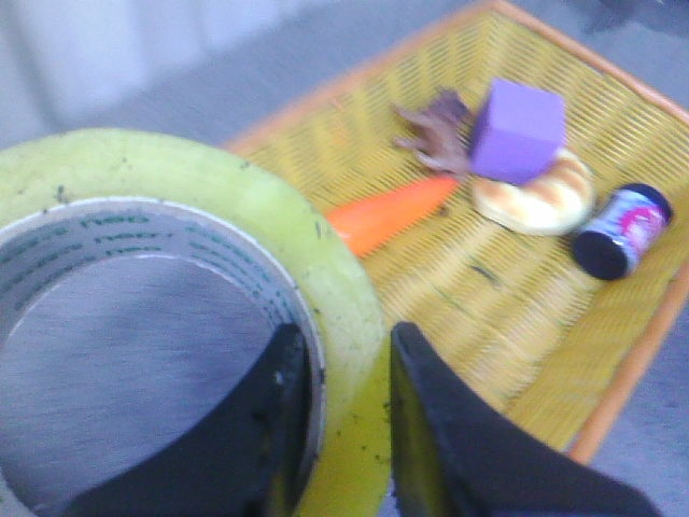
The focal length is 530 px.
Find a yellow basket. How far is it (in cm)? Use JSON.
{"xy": [553, 344], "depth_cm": 39.5}
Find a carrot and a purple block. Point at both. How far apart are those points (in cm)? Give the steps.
Carrot: pixel (367, 223), depth ≈ 37.3 cm
Purple block: pixel (518, 137), depth ≈ 43.9 cm
Gap across the image ≈ 14.6 cm
Depth gap = 43.9 − 37.3 = 6.6 cm
Distance = √(gap across the image² + depth gap²) = √(14.6² + 6.6²) = 16.0 cm
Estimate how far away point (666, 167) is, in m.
0.47
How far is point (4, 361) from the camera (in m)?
0.13
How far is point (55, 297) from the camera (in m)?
0.14
